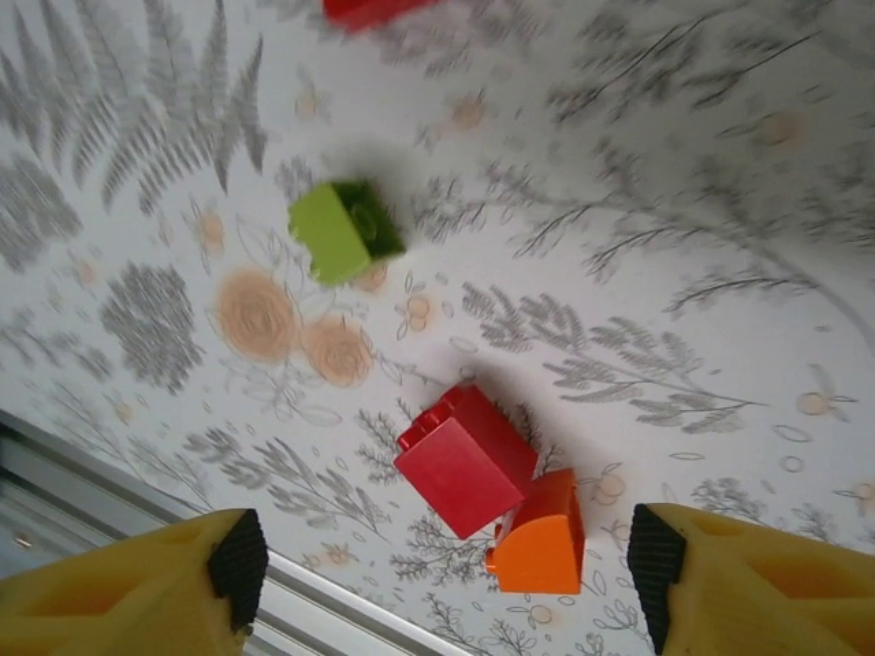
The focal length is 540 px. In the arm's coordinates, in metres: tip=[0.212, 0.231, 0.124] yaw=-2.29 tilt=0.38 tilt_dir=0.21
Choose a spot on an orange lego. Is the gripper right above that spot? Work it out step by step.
Orange lego: at (536, 556)
Going straight down, the gripper lands at: (537, 359)
Error right in the image ≈ 0.006 m
Error up in the image ≈ -0.063 m
Image right, in the arm's axes = (cos(yaw), sin(yaw)) = (cos(-2.29), sin(-2.29)) = (-0.659, -0.752)
Image up, in the arm's axes = (-sin(yaw), cos(yaw)) = (0.752, -0.659)
Move = error right × image right + error up × image up = 0.006 × (-0.659, -0.752) + (-0.063) × (0.752, -0.659) = (-0.051, 0.037) m
New position = tip + move = (0.212, 0.231) + (-0.051, 0.037) = (0.161, 0.268) m
Distance to move = √((-0.051)² + 0.037²) = 0.063 m
Lined up (within 0.02 m)? 0.063 ≥ 0.02, so no
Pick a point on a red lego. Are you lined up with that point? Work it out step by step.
Red lego: at (466, 458)
Going straight down, the gripper lands at: (537, 359)
Error right in the image ≈ -0.018 m
Error up in the image ≈ -0.028 m
Image right, in the arm's axes = (cos(yaw), sin(yaw)) = (cos(-2.29), sin(-2.29)) = (-0.659, -0.752)
Image up, in the arm's axes = (-sin(yaw), cos(yaw)) = (0.752, -0.659)
Move = error right × image right + error up × image up = -0.018 × (-0.659, -0.752) + (-0.028) × (0.752, -0.659) = (-0.009, 0.032) m
New position = tip + move = (0.212, 0.231) + (-0.009, 0.032) = (0.203, 0.263) m
Distance to move = √((-0.009)² + 0.032²) = 0.033 m
Lined up (within 0.02 m)? 0.033 ≥ 0.02, so no
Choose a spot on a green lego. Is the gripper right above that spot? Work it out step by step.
Green lego: at (342, 222)
Going straight down, the gripper lands at: (537, 359)
Error right in the image ≈ -0.060 m
Error up in the image ≈ 0.051 m
Image right, in the arm's axes = (cos(yaw), sin(yaw)) = (cos(-2.29), sin(-2.29)) = (-0.659, -0.752)
Image up, in the arm's axes = (-sin(yaw), cos(yaw)) = (0.752, -0.659)
Move = error right × image right + error up × image up = -0.060 × (-0.659, -0.752) + 0.051 × (0.752, -0.659) = (0.078, 0.012) m
New position = tip + move = (0.212, 0.231) + (0.078, 0.012) = (0.290, 0.243) m
Distance to move = √(0.078² + 0.012²) = 0.079 m
Lined up (within 0.02 m)? 0.079 ≥ 0.02, so no
